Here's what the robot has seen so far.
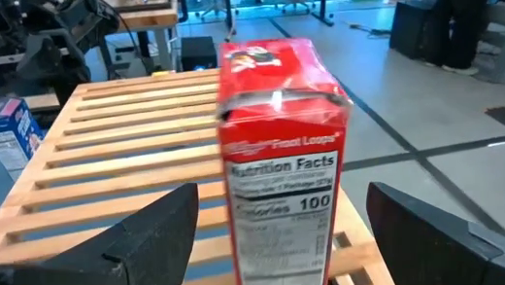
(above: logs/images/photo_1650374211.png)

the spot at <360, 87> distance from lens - 2.76 m.
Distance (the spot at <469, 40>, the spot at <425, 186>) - 1.76 m.
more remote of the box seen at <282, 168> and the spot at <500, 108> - The spot at <500, 108>.
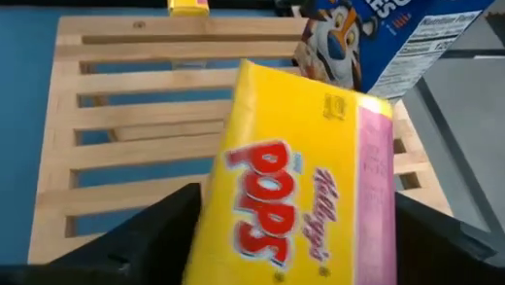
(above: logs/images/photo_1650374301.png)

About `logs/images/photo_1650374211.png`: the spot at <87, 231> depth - 0.22 m.
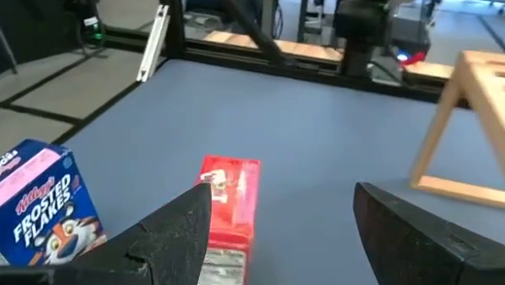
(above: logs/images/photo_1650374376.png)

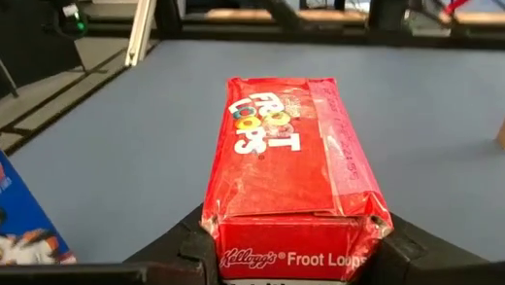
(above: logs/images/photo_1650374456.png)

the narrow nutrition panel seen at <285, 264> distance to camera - 0.07 m.
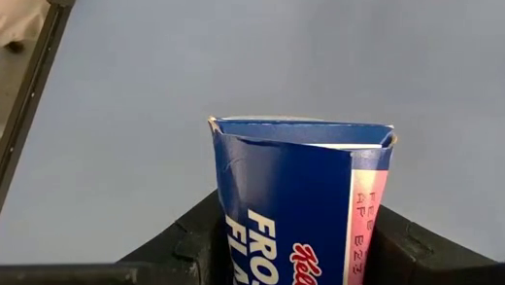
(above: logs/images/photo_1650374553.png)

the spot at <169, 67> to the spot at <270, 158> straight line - 0.25 m.
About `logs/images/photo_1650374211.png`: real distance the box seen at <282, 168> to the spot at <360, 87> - 2.87 m.
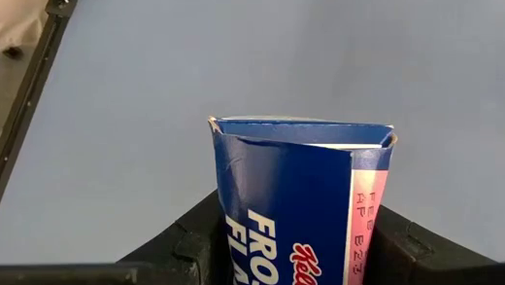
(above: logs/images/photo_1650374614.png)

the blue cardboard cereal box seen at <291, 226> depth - 0.07 m.
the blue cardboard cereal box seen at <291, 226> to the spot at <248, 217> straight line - 0.01 m.
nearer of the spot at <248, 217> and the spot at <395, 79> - The spot at <248, 217>.
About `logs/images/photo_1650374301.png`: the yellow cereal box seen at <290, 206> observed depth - 0.07 m.
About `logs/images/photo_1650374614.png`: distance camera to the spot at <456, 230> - 0.30 m.
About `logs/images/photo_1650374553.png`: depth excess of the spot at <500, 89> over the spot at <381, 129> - 0.25 m.
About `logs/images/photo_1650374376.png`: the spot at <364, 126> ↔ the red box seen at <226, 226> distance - 0.36 m.
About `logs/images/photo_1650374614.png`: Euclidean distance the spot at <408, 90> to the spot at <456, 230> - 0.15 m.
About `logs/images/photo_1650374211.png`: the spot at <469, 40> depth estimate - 2.70 m.
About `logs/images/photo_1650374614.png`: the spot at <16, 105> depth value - 0.28 m.
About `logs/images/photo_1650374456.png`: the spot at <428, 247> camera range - 0.06 m.
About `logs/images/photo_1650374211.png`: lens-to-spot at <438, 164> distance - 1.88 m.
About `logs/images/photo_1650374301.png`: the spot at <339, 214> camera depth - 0.07 m.
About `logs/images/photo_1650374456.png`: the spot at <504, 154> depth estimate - 0.26 m.
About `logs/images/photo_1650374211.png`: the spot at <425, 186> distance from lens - 1.73 m.
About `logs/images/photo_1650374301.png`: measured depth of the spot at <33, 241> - 0.16 m.
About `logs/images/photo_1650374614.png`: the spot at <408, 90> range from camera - 0.32 m.
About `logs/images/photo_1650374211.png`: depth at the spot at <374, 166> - 1.90 m.
